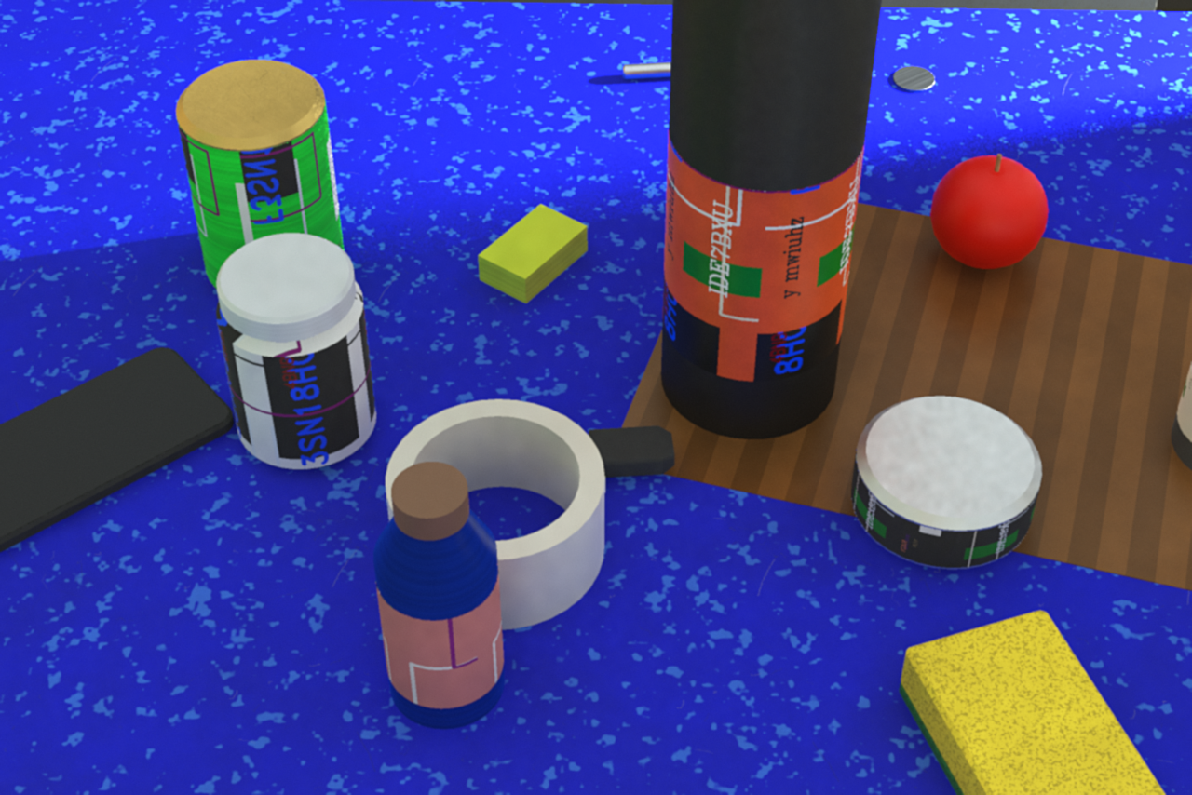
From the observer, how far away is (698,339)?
0.90 m

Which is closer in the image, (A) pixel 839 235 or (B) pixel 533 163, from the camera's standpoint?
(A) pixel 839 235

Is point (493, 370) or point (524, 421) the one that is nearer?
point (524, 421)

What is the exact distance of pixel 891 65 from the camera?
1160 millimetres

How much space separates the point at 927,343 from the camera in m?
0.98

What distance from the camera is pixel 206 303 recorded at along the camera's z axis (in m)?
1.01

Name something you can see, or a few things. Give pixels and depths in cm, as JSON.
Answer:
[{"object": "block", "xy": [533, 253], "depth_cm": 101.0}]

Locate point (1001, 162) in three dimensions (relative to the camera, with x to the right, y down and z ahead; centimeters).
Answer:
(21.3, -12.3, 100.2)

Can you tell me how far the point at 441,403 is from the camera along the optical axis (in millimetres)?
955

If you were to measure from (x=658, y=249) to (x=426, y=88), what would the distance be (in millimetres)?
200

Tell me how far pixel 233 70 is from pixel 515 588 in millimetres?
320

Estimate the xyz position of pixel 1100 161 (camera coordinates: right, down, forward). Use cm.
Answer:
(28.8, -13.5, 109.3)

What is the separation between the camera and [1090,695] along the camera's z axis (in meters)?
0.79

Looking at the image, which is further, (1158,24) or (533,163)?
(1158,24)

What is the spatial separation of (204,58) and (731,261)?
1.487ft

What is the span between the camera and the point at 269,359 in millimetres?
865

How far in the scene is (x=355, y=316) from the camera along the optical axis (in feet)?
2.89

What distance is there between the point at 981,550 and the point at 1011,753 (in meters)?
0.12
